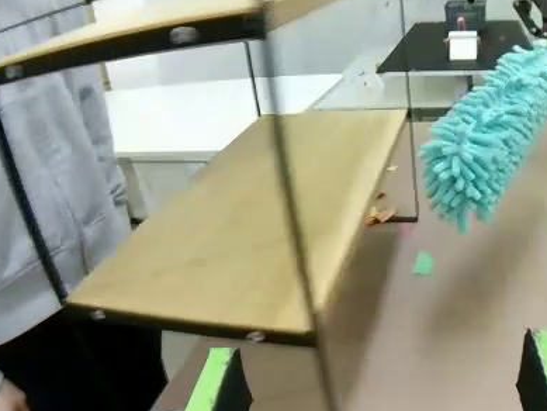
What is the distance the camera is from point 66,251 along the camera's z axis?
23.99 inches

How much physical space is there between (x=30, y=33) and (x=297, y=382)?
1.678 feet

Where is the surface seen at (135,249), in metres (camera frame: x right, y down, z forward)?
(-0.115, 0.036, 0.412)

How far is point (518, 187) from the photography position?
0.694 m

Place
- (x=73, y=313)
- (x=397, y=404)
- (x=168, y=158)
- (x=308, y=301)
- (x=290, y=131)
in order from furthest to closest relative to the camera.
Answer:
1. (x=168, y=158)
2. (x=290, y=131)
3. (x=397, y=404)
4. (x=73, y=313)
5. (x=308, y=301)

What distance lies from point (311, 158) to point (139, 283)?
0.223m

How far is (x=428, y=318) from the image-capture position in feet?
1.633

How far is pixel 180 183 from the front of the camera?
120.5cm

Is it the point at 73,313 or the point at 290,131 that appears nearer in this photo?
the point at 73,313

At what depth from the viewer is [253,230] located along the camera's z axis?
40.4cm

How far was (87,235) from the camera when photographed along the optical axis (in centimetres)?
64.2

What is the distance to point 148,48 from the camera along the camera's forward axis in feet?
0.779

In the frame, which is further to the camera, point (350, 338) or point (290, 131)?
point (290, 131)

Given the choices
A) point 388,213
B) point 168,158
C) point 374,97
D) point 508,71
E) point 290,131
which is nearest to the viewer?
point 508,71

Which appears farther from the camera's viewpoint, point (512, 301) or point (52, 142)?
point (52, 142)

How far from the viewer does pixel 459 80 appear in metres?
1.742

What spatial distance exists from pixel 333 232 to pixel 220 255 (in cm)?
8.7

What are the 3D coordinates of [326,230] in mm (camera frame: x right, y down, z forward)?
(40, 19, 381)

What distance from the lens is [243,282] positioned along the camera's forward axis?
1.125 ft

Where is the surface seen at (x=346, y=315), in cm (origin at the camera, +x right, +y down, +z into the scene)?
(7.6, 11.8, 52.9)

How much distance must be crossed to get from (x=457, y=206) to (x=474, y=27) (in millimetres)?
1889

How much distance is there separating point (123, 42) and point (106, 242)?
1.600 feet

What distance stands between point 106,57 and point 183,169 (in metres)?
0.948
